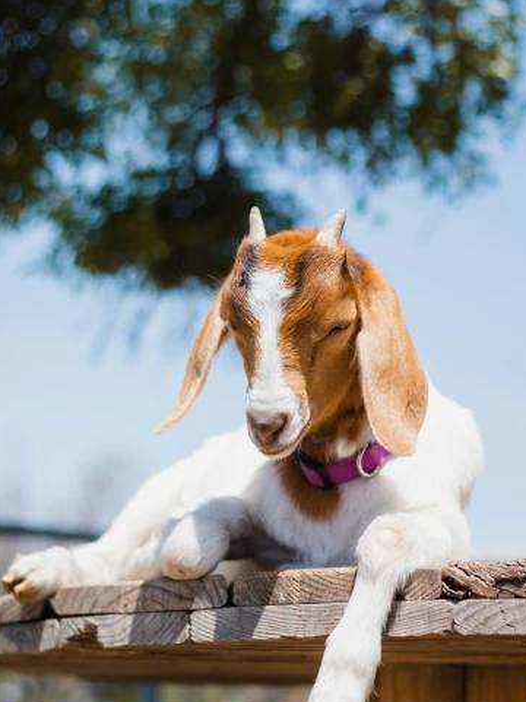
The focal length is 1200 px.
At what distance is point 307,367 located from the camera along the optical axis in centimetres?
197

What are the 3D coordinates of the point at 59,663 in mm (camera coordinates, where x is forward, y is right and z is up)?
(2821, -479, -734)

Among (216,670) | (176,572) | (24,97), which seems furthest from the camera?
(24,97)

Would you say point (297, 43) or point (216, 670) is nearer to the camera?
point (216, 670)

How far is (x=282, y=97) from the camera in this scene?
18.3 ft

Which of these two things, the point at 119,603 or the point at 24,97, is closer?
the point at 119,603

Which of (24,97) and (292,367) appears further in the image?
(24,97)

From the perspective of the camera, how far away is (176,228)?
5.35m

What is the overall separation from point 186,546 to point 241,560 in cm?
29

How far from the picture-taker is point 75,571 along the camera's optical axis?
8.33 feet

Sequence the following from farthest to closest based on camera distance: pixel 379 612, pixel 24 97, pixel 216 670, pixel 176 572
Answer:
pixel 24 97, pixel 216 670, pixel 176 572, pixel 379 612

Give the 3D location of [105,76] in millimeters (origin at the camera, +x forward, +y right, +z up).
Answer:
(5675, -736, 1286)

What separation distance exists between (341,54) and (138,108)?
3.37 feet

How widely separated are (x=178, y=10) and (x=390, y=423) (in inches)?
172

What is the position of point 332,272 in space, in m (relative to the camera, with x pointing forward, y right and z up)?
(2.01, 0.12, 0.13)

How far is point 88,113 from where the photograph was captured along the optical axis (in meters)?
5.38

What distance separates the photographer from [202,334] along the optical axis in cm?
223

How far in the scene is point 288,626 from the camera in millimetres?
1867

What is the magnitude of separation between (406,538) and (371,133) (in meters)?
3.78

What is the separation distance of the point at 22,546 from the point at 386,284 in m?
4.61

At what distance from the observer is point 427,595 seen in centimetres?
179

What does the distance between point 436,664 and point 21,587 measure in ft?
2.75

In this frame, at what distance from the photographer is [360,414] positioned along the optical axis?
2184mm
